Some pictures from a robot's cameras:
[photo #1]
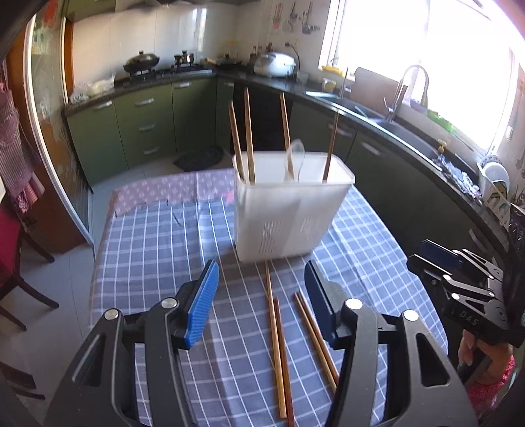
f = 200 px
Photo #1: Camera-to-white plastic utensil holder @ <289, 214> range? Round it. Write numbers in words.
twenty-four centimetres
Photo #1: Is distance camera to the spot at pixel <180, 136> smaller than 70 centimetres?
no
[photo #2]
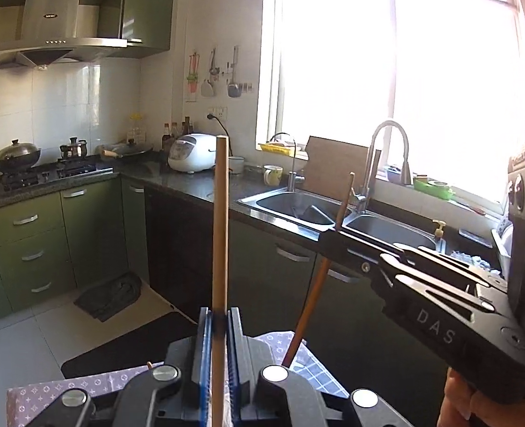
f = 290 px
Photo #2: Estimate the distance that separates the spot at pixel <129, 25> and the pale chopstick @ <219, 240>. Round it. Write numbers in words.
two hundred one centimetres
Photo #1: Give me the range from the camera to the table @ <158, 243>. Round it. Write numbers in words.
thirty-one centimetres
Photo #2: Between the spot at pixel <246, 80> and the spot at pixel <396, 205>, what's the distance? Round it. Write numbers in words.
one hundred seven centimetres
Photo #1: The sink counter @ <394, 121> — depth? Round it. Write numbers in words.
ninety-three centimetres
